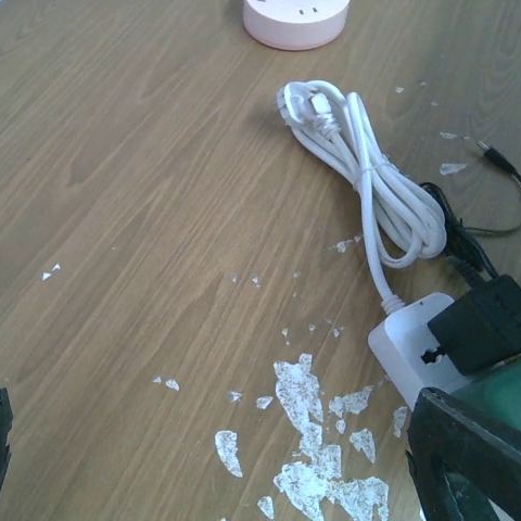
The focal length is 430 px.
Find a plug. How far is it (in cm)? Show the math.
Position in the image: (493, 325)
Endpoints: (464, 295), (498, 362)
Size in the image = √((498 − 464)² + (362 − 295)²) = 75 px
Real size ≈ 3.4 cm
Depth = focal length × real size / size in the image = 430 × 3.4 / 75 = 19.5 cm
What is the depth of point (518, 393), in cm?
17.3
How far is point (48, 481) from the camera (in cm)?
24.9
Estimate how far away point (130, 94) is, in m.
0.39
